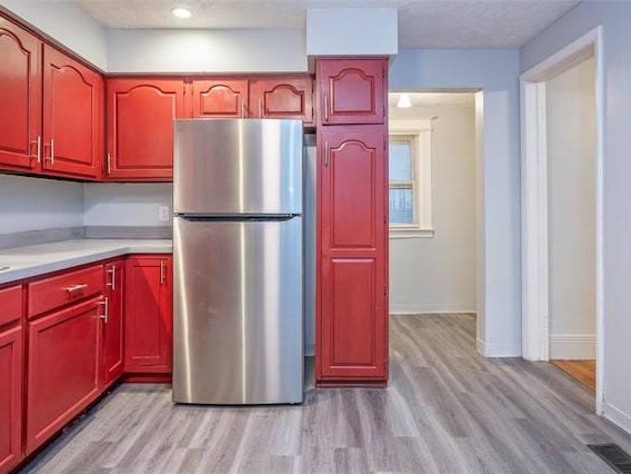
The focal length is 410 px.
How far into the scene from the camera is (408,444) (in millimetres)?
1917

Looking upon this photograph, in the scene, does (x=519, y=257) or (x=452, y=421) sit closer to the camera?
(x=452, y=421)

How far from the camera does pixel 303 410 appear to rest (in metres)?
2.28

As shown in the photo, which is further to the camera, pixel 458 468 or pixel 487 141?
pixel 487 141

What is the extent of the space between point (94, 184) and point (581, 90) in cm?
369

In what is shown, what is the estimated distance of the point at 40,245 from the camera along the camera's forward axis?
2.45 m

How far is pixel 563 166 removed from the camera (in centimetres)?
306

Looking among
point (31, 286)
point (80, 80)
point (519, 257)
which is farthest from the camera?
point (519, 257)

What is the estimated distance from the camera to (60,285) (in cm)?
183

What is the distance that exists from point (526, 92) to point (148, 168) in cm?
275

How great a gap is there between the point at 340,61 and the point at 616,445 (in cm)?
247

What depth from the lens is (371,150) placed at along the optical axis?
8.32 feet

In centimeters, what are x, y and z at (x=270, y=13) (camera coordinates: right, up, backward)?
(-28, 138, -253)

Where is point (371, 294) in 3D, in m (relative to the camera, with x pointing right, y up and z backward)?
(0.35, -0.35, -2.54)

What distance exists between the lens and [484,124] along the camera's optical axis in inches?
122

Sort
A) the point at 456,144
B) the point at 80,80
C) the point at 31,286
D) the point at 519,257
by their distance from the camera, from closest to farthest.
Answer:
the point at 31,286
the point at 80,80
the point at 519,257
the point at 456,144

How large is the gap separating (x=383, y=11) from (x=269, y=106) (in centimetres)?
92

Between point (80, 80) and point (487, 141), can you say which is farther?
point (487, 141)

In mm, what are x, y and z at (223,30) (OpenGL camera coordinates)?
(-617, 1386, -2749)

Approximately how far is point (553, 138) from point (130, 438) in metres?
3.34

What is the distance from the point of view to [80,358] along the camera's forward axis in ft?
6.65

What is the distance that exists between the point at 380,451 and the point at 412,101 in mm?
3583

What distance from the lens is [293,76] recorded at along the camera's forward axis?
9.10ft
